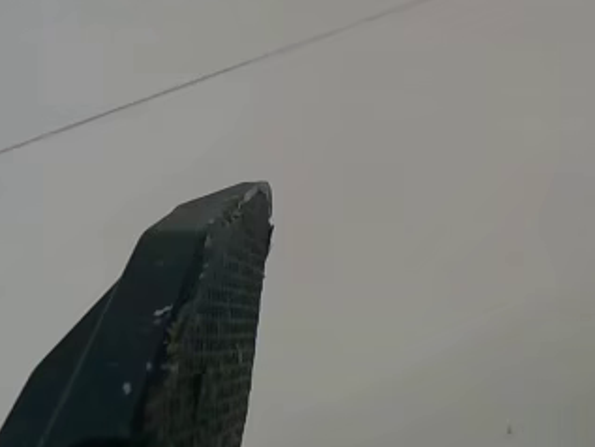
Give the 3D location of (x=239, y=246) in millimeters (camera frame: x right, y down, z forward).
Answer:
(-7, 3, 89)

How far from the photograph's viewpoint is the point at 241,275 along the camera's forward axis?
0.091 m

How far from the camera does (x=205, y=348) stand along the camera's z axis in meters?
0.077

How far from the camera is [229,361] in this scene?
0.280 feet

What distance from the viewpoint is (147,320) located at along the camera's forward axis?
7.1 centimetres

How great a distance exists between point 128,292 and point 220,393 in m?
0.016

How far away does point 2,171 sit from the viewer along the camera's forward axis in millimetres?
303

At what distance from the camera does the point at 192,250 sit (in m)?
0.078

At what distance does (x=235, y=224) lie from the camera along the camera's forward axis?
0.291 ft

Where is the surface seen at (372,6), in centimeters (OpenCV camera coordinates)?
(3.2, -9.4, 31.0)

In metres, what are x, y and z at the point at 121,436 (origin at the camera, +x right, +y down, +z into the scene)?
(-0.014, 0.017, 0.063)

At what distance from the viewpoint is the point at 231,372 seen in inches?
3.40

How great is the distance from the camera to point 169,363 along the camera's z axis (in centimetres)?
6.9
